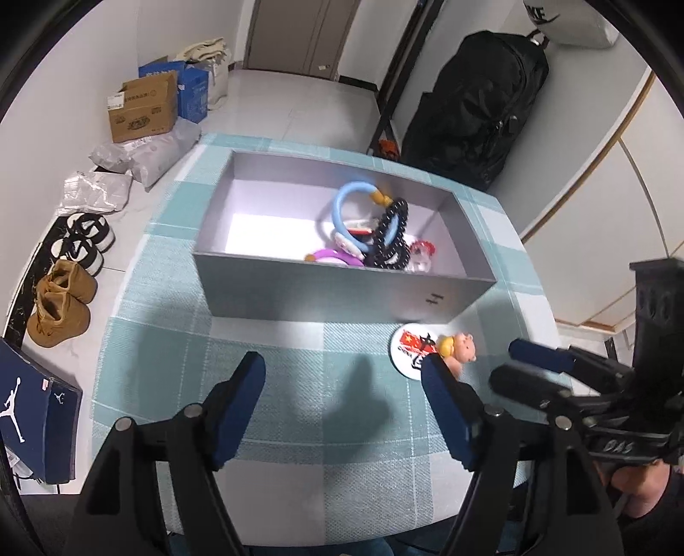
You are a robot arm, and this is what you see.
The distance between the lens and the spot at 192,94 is 30.5 in.
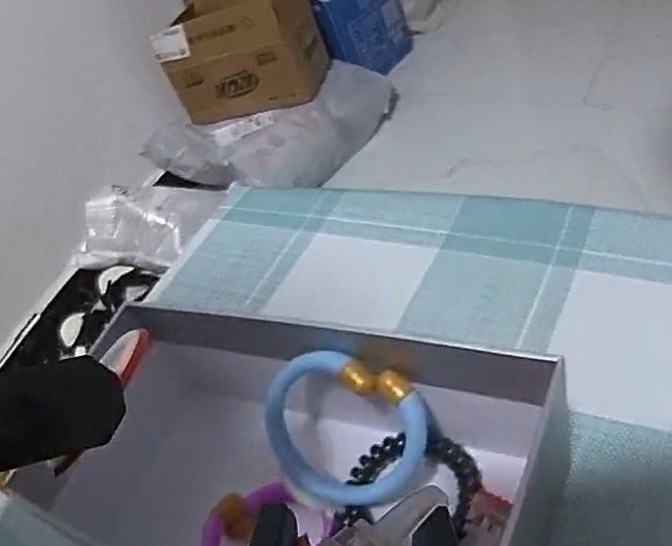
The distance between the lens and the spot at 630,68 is 45.1 in.
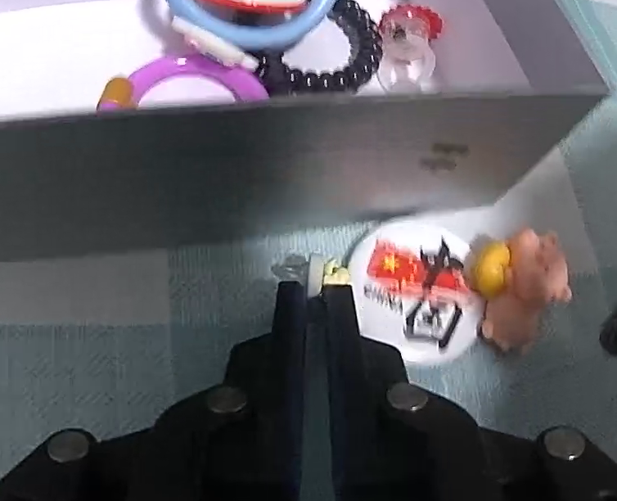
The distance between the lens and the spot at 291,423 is 3.1 in.
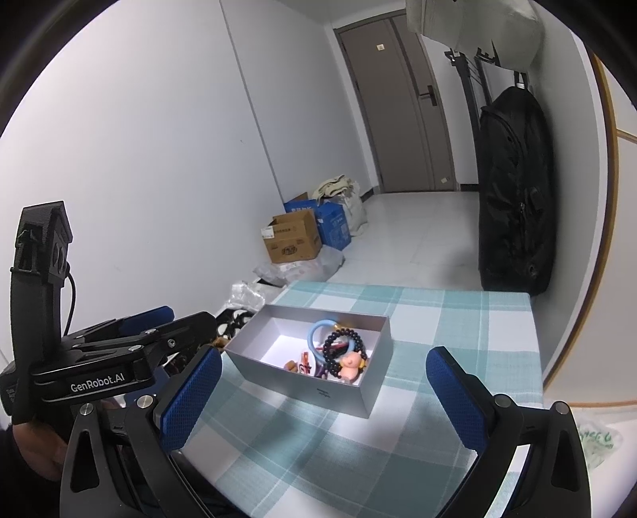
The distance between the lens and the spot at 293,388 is 9.7 in.
